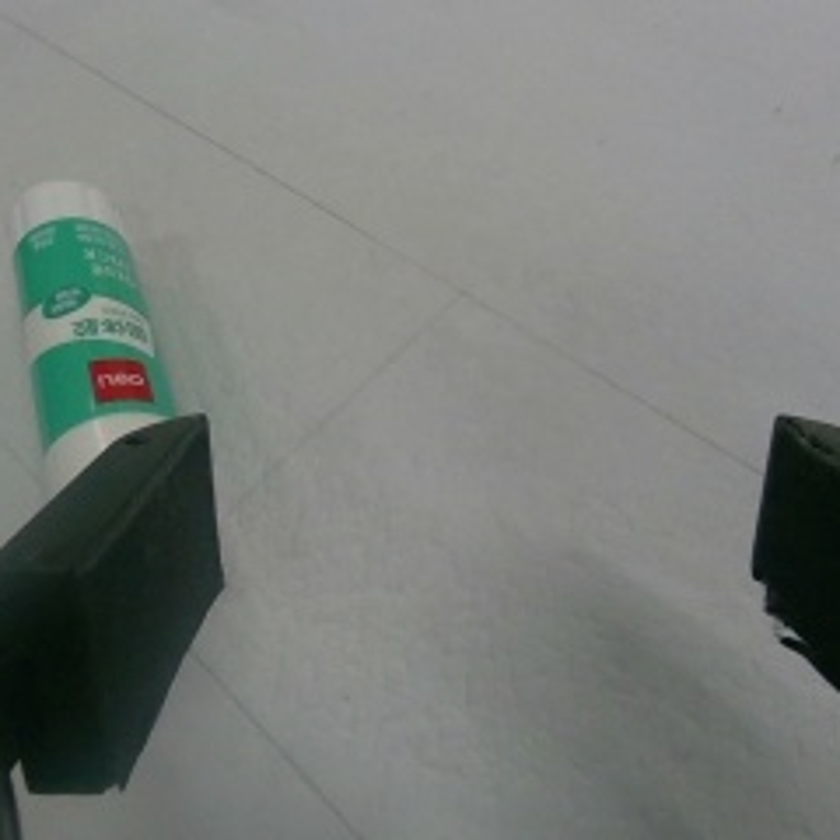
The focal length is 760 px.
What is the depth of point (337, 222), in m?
0.190
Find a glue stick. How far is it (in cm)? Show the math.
Position in the image: (78, 334)
Opposite edges: (22, 342), (148, 311)
Span in the image = sqrt((148 - 22)^2 + (342 - 311)^2) = 130 px
Real span ≈ 2.4 cm
Depth = focal length * real span / span in the image = 760 * 2.4 / 130 = 14.0 cm
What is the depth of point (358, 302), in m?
0.175
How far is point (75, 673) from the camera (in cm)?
6.5
